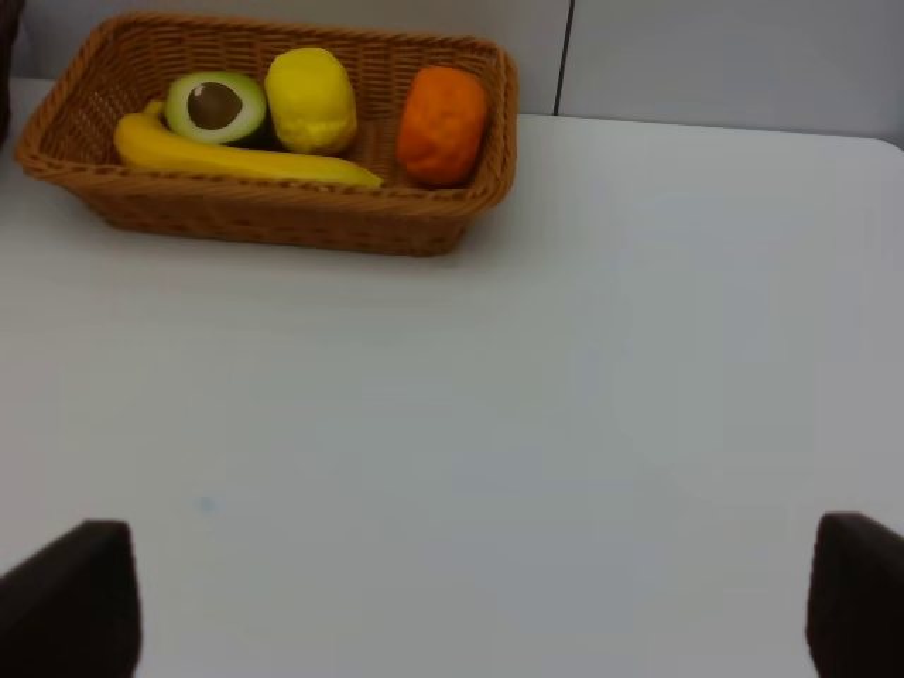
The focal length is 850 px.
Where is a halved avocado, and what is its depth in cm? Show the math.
Position in the image: (215, 106)
Opposite edges: (165, 108), (266, 108)
Size in the image = 266 - 165 = 101 px
True size: about 6.8 cm
Depth = focal length * true size / size in the image = 850 * 6.8 / 101 = 57.2 cm
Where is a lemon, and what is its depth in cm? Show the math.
Position in the image: (308, 85)
Opposite edges: (299, 50), (324, 154)
Size in the image = sqrt((324 - 299)^2 + (154 - 50)^2) = 107 px
True size: about 7.2 cm
Depth = focal length * true size / size in the image = 850 * 7.2 / 107 = 57.2 cm
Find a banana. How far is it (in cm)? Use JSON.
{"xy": [146, 144], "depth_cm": 54.2}
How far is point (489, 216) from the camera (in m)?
0.593
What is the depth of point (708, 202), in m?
0.614
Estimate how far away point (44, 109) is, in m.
0.526
